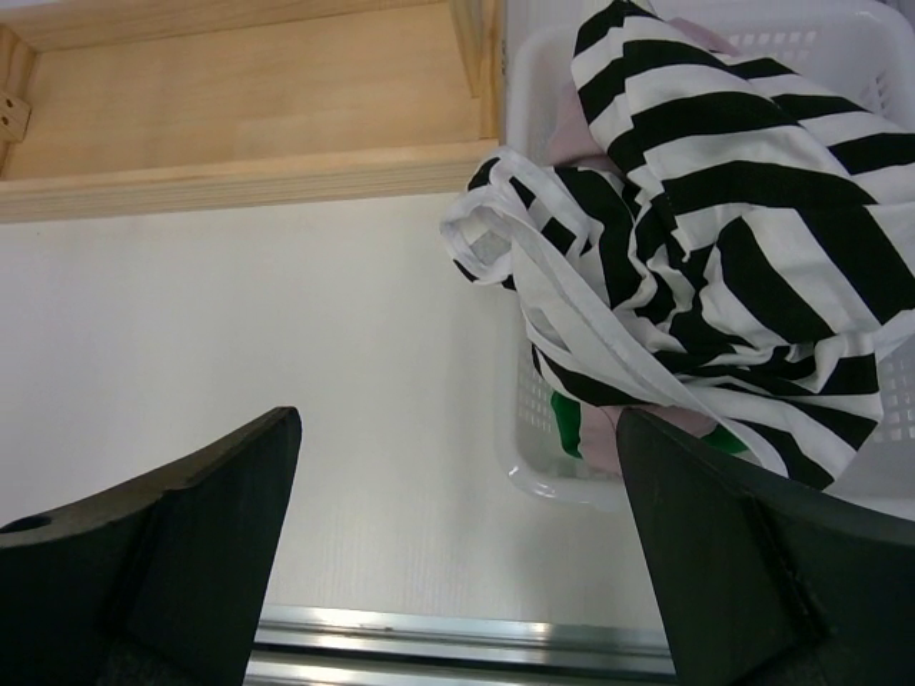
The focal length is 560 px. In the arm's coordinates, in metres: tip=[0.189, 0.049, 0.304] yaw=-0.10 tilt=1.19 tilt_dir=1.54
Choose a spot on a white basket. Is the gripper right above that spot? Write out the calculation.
White basket: at (532, 86)
Where the gripper would land: (519, 480)
Error right in the picture: about 0.022 m
Error up in the picture: about 0.281 m
Picture right, in the arm's axes = (cos(yaw), sin(yaw)) = (cos(-0.10), sin(-0.10)) = (0.995, -0.100)
Picture up, in the arm's axes = (-sin(yaw), cos(yaw)) = (0.100, 0.995)
Move = error right * picture right + error up * picture up = 0.022 * (0.995, -0.100) + 0.281 * (0.100, 0.995) = (0.050, 0.277) m
Target = tip + move = (0.189, 0.049) + (0.050, 0.277) = (0.239, 0.326) m
Length of the move = sqrt(0.050^2 + 0.277^2) = 0.281 m
Lined up (within 0.02 m)? 0.281 >= 0.02, so no
